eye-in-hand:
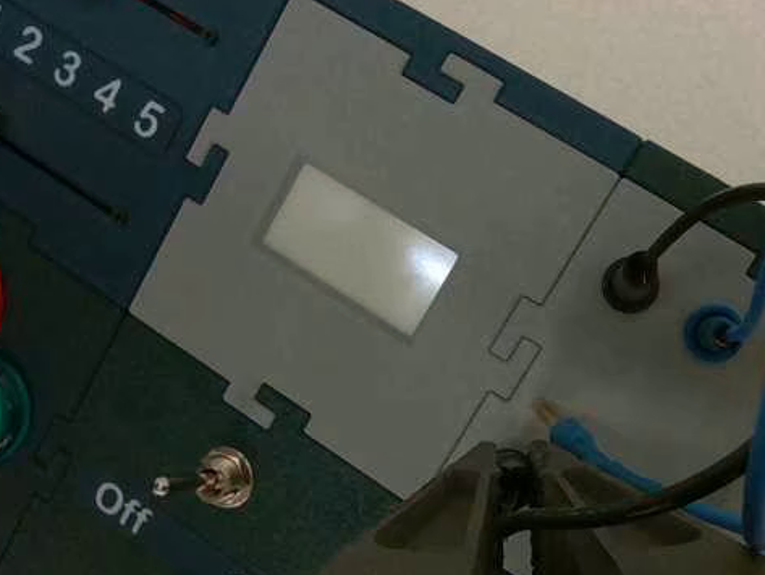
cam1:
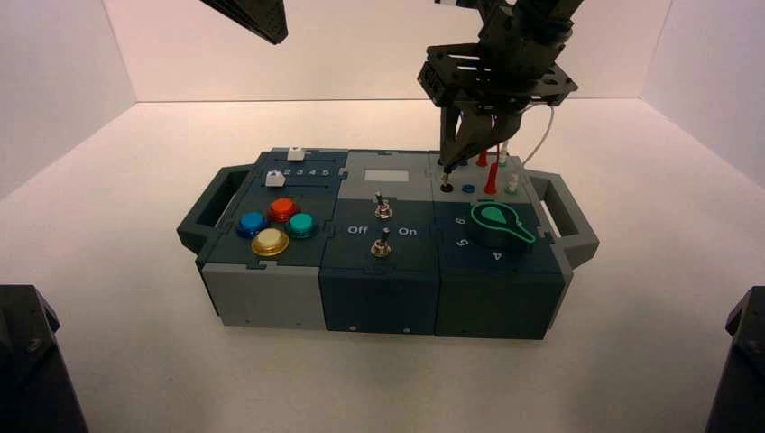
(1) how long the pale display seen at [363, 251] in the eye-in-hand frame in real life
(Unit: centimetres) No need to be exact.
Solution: 5 centimetres
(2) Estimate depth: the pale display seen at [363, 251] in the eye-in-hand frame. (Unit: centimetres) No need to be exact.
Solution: 18 centimetres
